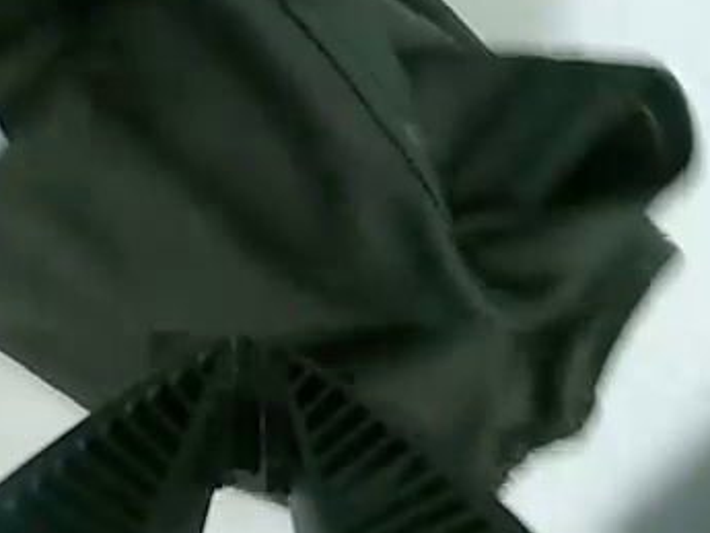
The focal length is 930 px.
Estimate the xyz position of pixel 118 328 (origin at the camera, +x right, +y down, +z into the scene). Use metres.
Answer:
(-0.052, 0.013, 0.201)

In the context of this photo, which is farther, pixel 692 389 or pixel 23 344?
pixel 692 389

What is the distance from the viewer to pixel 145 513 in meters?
0.098

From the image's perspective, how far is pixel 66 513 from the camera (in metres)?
0.095

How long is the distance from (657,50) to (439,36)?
0.191ft

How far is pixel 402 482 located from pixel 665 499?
0.163 metres

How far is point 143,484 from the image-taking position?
0.102 meters

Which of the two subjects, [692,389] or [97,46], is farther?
[692,389]

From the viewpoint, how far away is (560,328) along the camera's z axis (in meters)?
0.218

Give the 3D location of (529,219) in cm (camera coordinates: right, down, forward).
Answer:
(4.0, -1.1, 21.2)

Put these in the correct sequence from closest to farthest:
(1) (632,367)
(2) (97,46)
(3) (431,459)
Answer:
(3) (431,459) → (2) (97,46) → (1) (632,367)

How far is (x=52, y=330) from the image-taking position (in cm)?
20.0

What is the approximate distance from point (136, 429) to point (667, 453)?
0.172 metres

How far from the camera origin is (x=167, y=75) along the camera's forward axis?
0.192m

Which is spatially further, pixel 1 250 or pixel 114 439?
pixel 1 250

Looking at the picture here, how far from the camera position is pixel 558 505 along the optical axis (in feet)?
0.784

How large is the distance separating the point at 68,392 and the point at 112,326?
0.066ft

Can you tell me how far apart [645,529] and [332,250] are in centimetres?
11.5

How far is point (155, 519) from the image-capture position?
3.83 inches

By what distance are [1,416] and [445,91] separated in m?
0.126

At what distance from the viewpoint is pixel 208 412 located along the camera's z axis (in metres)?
0.117

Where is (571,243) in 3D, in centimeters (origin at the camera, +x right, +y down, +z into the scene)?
(4.8, -0.5, 21.1)

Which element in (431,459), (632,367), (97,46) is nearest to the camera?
(431,459)
